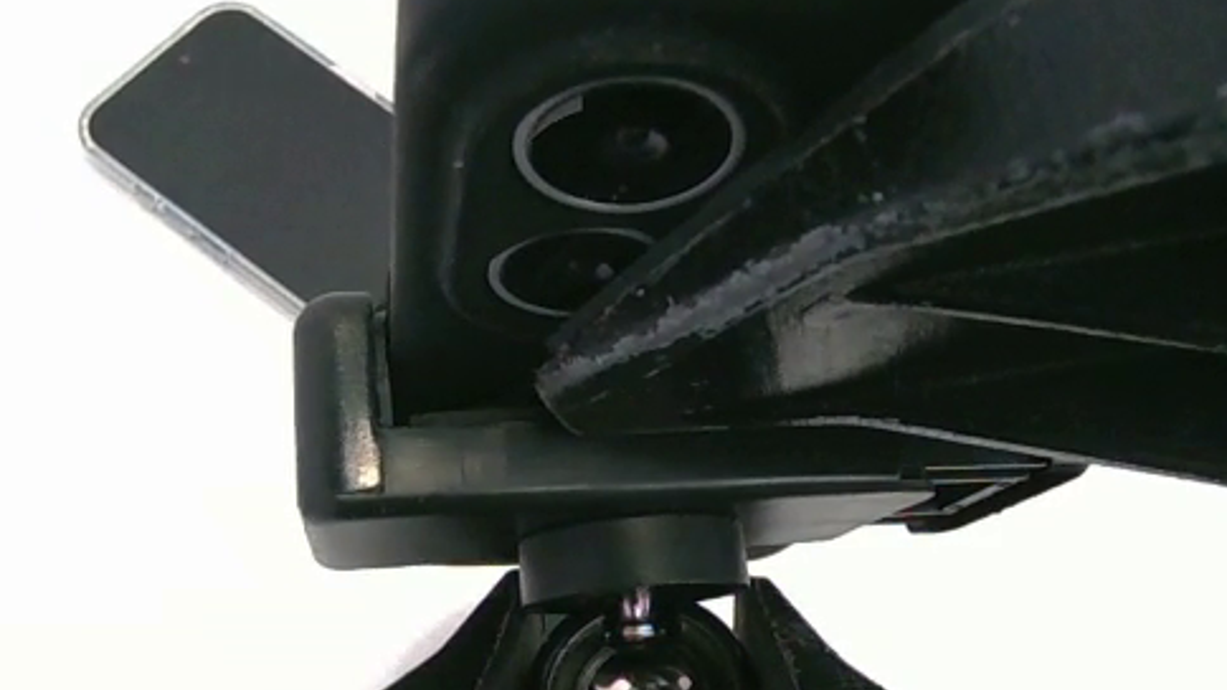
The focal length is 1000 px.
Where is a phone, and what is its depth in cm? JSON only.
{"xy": [234, 130], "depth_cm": 31.9}
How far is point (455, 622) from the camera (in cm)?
28.3
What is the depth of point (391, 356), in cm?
9.8
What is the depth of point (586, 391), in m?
0.09
